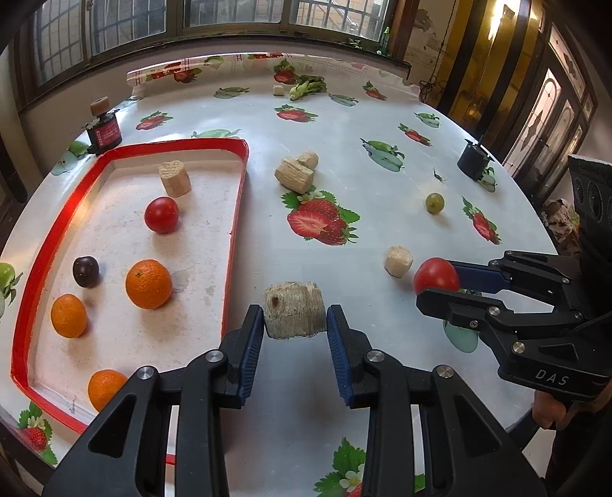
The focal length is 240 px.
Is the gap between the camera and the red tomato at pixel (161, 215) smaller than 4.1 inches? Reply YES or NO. NO
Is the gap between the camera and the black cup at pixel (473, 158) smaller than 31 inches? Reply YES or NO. YES
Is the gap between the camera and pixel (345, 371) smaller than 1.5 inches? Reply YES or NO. NO
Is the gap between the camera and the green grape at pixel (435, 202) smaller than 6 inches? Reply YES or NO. NO
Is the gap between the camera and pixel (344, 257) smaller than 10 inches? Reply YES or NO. YES
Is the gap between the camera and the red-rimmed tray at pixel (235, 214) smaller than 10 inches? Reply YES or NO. YES
